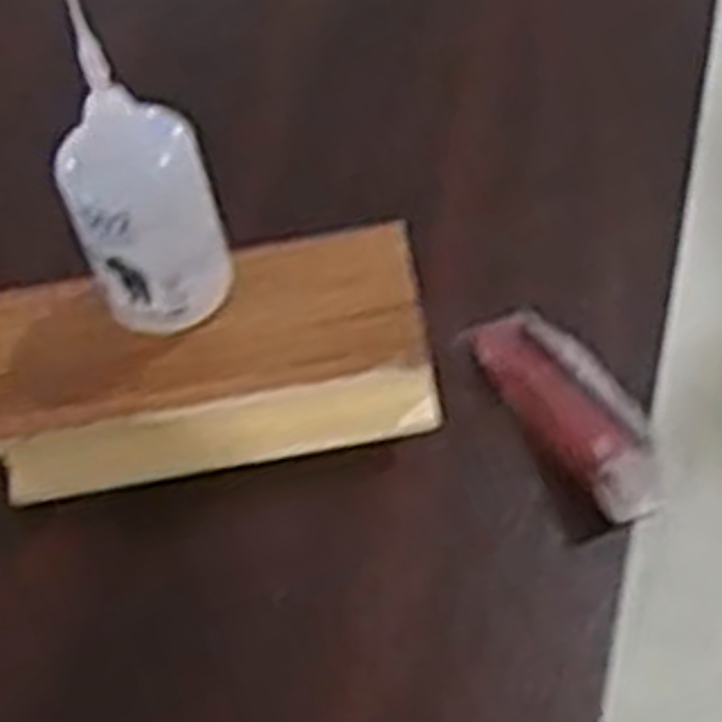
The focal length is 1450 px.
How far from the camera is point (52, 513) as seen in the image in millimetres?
553

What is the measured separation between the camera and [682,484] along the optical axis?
51.8 centimetres

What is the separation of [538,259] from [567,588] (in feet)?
0.491

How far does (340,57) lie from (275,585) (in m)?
0.318

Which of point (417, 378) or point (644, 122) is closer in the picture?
point (417, 378)

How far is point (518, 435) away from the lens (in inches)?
21.33

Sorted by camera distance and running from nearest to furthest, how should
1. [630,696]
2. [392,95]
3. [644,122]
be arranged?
[630,696] → [644,122] → [392,95]

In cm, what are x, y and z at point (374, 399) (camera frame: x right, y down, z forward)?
(0.5, 1.4, 54.0)

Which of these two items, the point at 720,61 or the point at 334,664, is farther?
the point at 720,61

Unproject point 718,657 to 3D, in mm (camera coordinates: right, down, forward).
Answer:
(121, 100, 480)

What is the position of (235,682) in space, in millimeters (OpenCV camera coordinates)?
(-44, 112, 507)

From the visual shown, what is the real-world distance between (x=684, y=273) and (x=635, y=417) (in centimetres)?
7.7

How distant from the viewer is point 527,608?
504 mm

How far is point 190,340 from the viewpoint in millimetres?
538

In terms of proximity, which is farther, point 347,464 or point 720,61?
point 720,61

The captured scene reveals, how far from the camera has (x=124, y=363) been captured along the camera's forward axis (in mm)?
538

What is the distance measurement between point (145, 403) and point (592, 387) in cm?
16.4

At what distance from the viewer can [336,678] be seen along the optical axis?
502mm

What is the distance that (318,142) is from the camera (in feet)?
2.331

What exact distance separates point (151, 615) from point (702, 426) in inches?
8.40

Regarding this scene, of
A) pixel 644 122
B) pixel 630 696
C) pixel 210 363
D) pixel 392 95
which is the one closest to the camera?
pixel 630 696

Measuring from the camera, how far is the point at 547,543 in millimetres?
517

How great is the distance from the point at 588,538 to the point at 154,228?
0.613 feet
